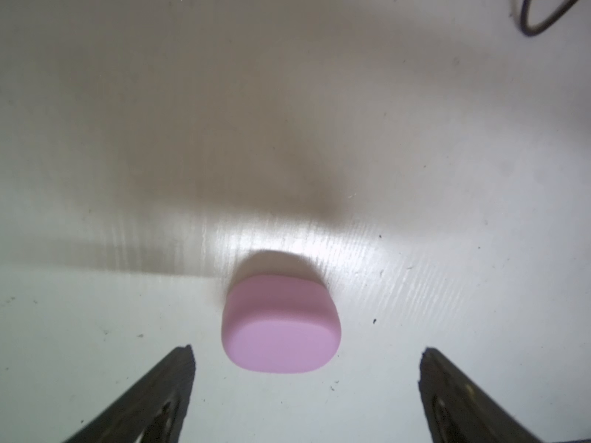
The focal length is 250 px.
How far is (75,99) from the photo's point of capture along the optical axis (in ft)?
0.297

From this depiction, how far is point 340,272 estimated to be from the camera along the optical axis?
135mm

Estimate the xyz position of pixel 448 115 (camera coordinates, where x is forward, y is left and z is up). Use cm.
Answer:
(10.9, -7.0, 4.5)

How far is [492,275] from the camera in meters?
0.152

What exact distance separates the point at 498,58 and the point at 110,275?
0.640 ft

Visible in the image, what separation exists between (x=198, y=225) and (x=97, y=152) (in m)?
0.044

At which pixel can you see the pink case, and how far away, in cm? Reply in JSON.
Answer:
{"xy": [280, 329], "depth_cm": 10.9}

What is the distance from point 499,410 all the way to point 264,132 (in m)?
0.112

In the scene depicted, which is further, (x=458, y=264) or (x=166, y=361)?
(x=458, y=264)

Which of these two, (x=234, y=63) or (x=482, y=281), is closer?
(x=234, y=63)

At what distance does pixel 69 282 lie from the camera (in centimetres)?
11.6

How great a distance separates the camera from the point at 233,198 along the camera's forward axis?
0.365 ft

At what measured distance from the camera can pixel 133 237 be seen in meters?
0.112

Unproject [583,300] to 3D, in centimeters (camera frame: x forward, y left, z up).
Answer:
(17.5, -21.5, -5.5)

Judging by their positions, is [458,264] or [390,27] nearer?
[390,27]

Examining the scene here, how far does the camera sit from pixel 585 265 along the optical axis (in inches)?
6.33

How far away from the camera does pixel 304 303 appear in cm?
11.5

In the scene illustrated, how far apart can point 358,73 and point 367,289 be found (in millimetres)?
104
